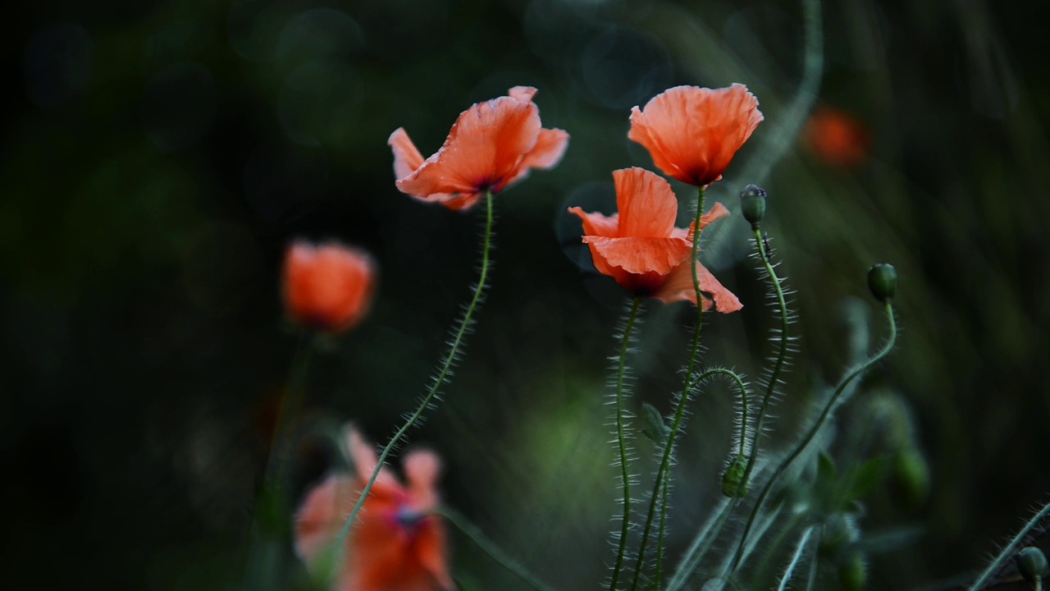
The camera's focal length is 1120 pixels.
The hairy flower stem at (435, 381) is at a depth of 17.5 in.
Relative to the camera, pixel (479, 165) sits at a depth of 20.0 in.
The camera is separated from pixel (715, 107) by 18.4 in.
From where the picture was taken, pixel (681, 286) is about 19.0 in away.
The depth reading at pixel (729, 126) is 18.5 in.
